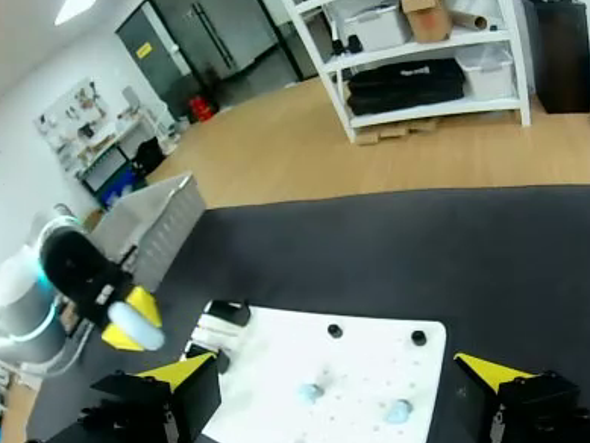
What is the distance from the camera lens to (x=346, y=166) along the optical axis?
1.910 metres

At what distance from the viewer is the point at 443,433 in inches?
7.15

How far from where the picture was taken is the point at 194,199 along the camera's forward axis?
0.615m

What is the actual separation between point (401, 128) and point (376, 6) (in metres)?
0.793

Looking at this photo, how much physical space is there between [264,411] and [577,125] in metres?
1.995

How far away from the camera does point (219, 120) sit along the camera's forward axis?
4.167 m

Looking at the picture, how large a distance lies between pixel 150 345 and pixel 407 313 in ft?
0.783

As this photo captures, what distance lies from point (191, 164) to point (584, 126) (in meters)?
3.463

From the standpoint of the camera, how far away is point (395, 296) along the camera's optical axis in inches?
11.60

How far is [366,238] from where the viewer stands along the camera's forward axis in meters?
0.369

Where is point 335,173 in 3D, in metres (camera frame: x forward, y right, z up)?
(1.896, 0.239, 0.286)

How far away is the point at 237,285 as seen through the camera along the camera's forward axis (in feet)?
1.388

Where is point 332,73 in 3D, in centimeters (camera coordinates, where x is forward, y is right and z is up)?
(196.3, 21.8, 98.3)

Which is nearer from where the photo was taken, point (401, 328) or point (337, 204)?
point (401, 328)

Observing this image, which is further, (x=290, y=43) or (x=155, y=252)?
(x=290, y=43)

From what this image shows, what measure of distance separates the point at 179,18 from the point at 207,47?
0.605 meters

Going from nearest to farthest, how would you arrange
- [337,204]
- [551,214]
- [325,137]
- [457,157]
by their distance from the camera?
[551,214] < [337,204] < [457,157] < [325,137]

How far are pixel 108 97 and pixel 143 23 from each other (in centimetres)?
114.4

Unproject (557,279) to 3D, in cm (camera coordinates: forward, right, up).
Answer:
(21.2, 23.1, -4.8)

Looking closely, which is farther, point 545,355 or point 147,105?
point 147,105

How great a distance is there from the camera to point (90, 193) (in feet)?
10.508

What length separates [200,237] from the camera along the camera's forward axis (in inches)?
22.39

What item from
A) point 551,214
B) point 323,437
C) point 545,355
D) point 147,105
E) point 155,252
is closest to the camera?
point 545,355
